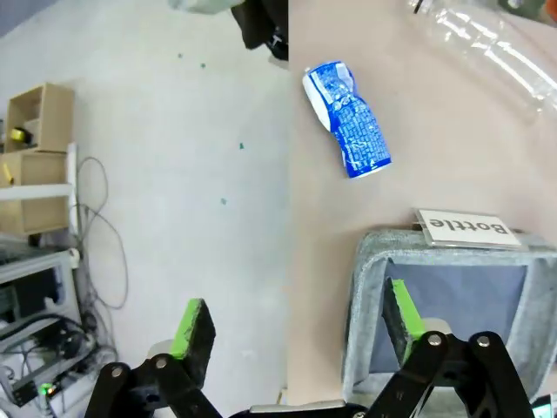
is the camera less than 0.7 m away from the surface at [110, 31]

No

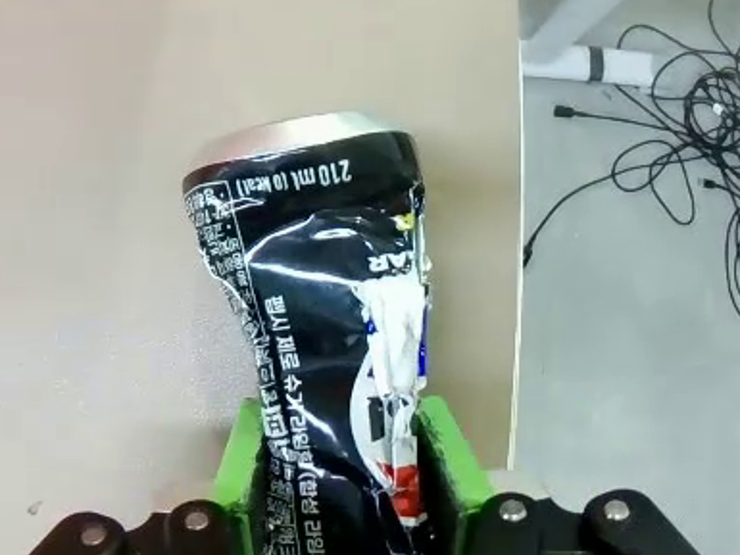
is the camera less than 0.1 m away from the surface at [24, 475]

No

